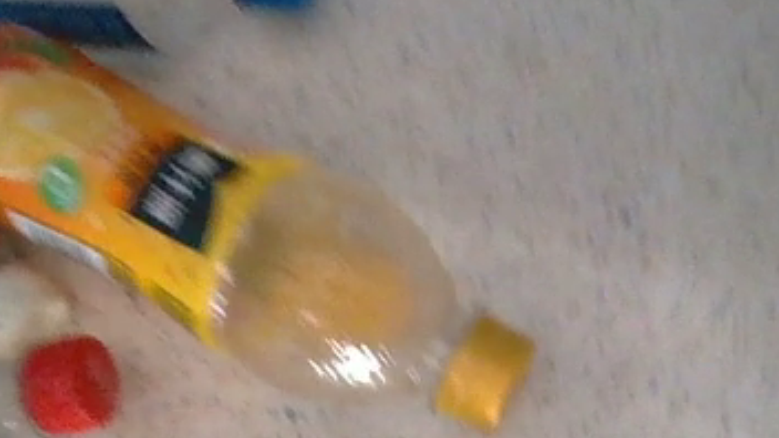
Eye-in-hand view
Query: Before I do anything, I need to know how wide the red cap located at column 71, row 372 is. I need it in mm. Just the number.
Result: 28
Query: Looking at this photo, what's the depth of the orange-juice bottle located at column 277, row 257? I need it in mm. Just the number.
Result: 234
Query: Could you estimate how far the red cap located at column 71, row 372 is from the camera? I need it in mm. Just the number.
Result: 256
